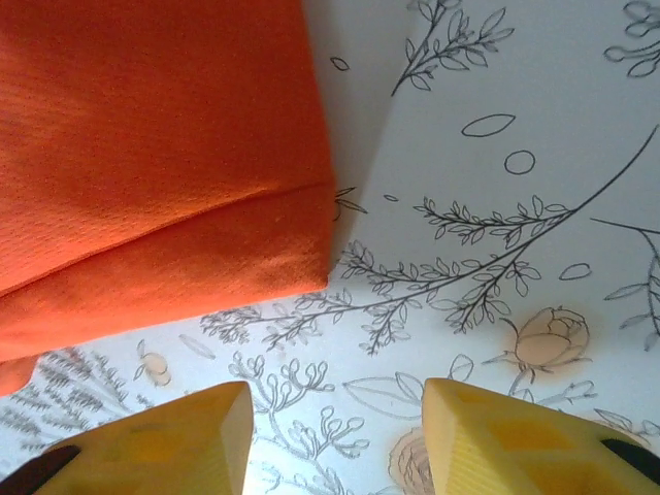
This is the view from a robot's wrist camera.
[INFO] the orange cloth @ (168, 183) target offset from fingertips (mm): 34 left, 49 up, 10 forward
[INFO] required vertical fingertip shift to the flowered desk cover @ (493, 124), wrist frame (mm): 59 up
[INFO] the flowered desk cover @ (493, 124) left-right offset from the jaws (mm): 35 right
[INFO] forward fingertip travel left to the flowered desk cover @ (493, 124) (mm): 24
